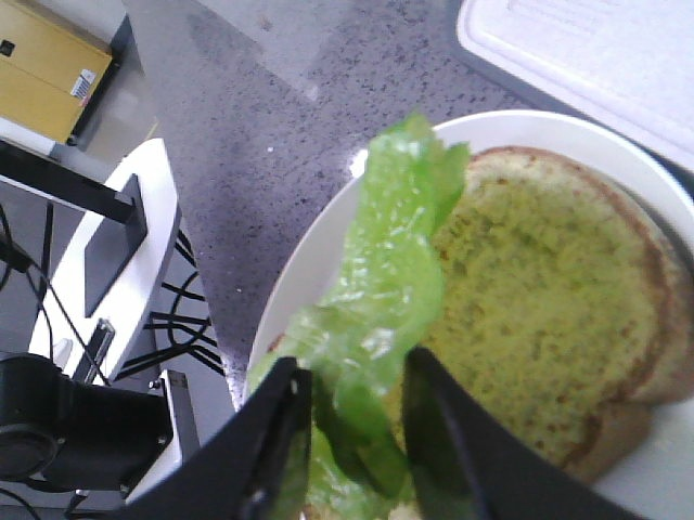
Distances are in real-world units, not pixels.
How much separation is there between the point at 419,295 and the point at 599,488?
7.4cm

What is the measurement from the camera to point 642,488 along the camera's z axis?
127 millimetres

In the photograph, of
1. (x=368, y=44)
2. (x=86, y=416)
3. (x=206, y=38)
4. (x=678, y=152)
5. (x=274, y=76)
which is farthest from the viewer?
(x=206, y=38)

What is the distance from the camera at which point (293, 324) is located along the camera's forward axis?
119 millimetres

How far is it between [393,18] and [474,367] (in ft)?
0.70

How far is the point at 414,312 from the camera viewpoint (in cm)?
10.7

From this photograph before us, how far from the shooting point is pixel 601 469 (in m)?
0.13

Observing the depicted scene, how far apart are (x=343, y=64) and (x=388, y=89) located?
5.6cm

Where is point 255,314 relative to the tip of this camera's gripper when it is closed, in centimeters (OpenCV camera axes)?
(-5.1, 0.4, 17.1)

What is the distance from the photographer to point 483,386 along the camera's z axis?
0.493 feet

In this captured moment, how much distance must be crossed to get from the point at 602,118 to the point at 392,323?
4.35 inches

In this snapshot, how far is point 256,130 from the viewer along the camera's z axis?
1.207 ft

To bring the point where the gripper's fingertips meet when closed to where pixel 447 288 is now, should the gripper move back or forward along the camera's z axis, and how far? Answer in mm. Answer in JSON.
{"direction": "forward", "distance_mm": 52}

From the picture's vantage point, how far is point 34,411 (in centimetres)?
44.2

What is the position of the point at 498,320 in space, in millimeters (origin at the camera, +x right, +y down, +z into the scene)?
(45, 21, 154)

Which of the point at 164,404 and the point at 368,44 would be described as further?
the point at 164,404

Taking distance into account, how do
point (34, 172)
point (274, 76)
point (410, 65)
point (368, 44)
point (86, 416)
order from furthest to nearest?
point (34, 172) → point (86, 416) → point (274, 76) → point (368, 44) → point (410, 65)

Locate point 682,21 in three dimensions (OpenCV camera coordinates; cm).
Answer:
(10.3, -6.9, 16.4)

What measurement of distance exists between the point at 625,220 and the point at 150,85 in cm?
58.6

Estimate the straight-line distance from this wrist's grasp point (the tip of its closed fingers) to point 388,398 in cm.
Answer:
1.2

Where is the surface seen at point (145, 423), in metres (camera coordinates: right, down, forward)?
(-0.191, 0.170, 0.520)

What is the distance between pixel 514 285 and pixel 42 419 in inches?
17.11

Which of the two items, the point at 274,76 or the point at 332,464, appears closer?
the point at 332,464

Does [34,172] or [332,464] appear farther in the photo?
[34,172]

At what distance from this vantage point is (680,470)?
0.399 ft

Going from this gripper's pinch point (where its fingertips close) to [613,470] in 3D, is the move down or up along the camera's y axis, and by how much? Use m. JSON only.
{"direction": "down", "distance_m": 0.023}

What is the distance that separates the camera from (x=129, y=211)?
3.400 ft
